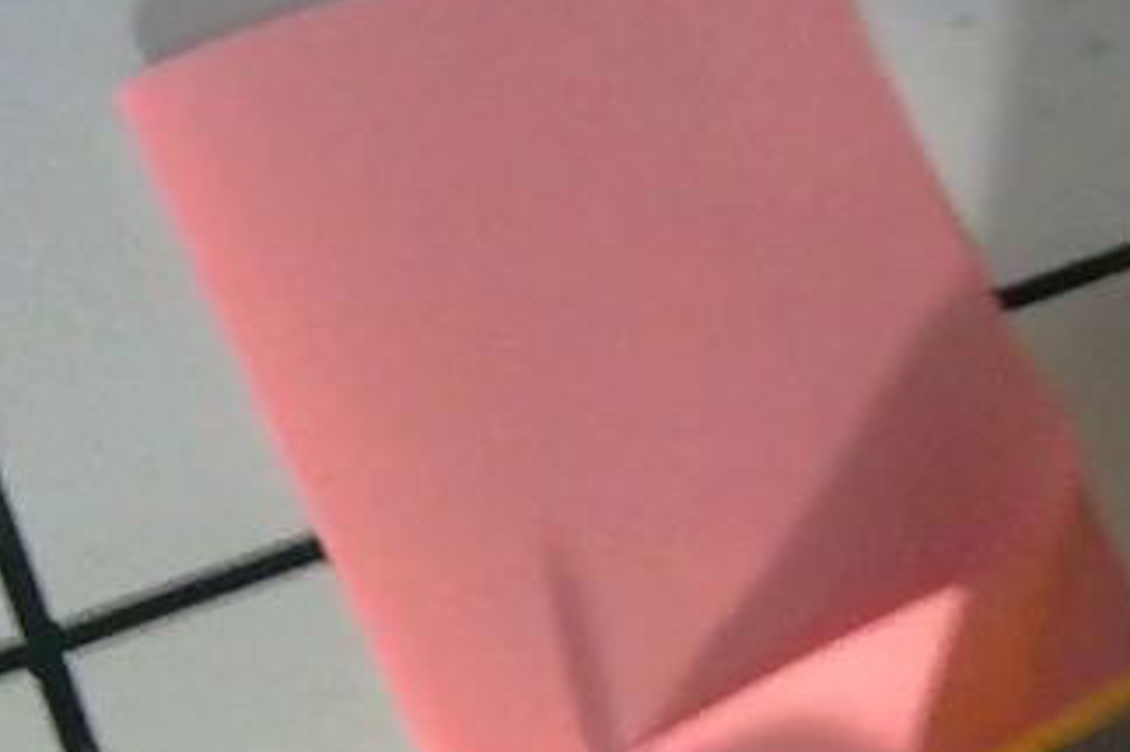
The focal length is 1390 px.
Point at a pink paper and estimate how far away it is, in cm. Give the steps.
Position in the image: (680, 452)
Opposite edges: (413, 731), (1061, 423)
Apparent size = √((1061 - 413)² + (731 - 423)²) = 717 px
Actual size ≈ 9.8 cm
Depth = focal length · actual size / apparent size = 1390 · 9.8 / 717 = 19.0 cm
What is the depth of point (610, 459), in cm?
18.0
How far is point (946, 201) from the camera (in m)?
0.20
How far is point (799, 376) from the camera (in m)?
0.19
